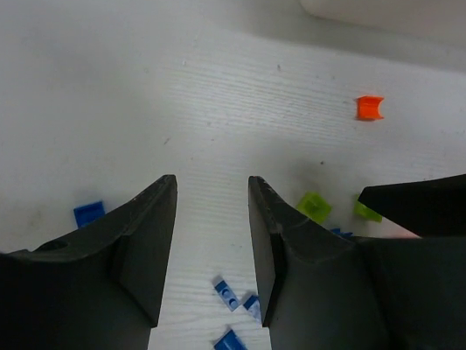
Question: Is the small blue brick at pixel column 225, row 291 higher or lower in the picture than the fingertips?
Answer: lower

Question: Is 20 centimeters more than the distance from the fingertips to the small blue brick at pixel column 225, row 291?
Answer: yep

